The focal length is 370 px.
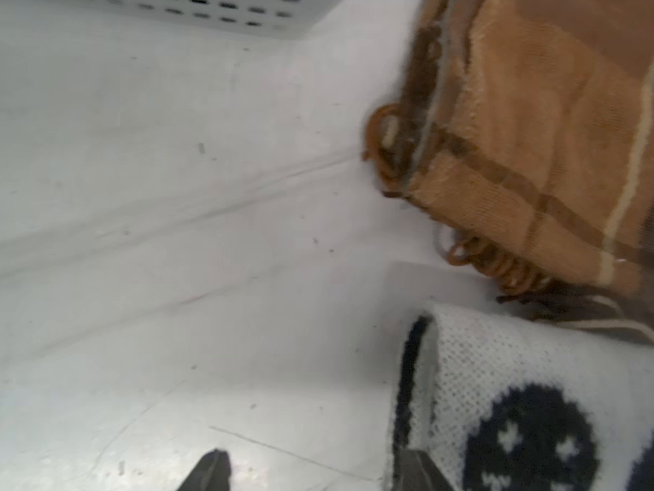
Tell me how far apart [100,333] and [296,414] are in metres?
0.092

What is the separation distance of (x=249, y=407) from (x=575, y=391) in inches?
5.52

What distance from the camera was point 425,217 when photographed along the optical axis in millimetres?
195

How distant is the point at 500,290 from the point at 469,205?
0.210 feet

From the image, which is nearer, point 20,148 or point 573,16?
point 20,148

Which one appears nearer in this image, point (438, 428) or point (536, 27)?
point (438, 428)

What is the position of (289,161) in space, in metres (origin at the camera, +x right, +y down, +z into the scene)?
(-0.019, -0.037, 0.178)

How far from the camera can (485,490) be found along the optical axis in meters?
0.143

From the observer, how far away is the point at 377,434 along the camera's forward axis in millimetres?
179

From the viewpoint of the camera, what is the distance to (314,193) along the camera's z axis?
0.180 meters

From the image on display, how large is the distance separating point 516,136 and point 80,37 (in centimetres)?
19.4

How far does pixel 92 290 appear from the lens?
0.153 metres

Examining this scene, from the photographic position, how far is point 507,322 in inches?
6.37

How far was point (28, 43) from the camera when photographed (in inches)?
6.09

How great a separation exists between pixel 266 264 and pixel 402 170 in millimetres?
74

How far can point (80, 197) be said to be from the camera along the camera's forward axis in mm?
155

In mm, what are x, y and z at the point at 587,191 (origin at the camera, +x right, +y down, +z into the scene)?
(120, -23, 173)

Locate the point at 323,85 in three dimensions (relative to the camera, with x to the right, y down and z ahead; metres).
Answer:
(-0.002, -0.074, 0.186)

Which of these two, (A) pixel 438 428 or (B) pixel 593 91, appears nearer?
(A) pixel 438 428

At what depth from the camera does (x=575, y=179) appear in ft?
0.565

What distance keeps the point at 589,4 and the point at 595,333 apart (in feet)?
0.492
